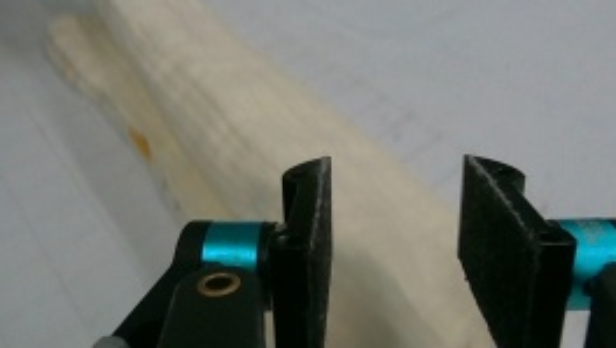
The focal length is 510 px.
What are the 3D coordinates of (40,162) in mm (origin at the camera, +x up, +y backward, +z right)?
(5, -243, -123)

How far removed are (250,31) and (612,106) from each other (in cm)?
20.7

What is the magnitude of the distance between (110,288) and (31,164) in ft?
0.287

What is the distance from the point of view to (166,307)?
0.073 m

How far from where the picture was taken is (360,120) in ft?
0.817

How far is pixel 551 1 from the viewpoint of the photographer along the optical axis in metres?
0.319

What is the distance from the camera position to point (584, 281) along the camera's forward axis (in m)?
0.070

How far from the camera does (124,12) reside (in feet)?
0.872

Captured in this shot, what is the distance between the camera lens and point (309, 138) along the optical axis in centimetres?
22.0

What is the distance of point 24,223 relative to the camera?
0.715 ft

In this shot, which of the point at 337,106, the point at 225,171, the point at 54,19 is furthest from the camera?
the point at 54,19

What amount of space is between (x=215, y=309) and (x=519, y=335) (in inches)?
1.72

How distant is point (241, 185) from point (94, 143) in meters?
0.093

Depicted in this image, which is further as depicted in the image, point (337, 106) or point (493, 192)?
point (337, 106)

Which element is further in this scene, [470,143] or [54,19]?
[54,19]

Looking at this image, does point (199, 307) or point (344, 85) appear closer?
point (199, 307)

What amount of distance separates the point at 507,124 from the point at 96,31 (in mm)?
238

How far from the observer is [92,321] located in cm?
18.3

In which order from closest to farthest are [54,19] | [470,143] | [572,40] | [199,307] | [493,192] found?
[199,307]
[493,192]
[470,143]
[572,40]
[54,19]

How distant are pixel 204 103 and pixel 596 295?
0.606ft

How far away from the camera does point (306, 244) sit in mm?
75

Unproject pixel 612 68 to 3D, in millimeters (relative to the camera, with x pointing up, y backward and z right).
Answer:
(58, -266, 167)

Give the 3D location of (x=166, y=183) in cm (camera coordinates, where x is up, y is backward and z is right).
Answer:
(-0.4, -22.3, -6.0)
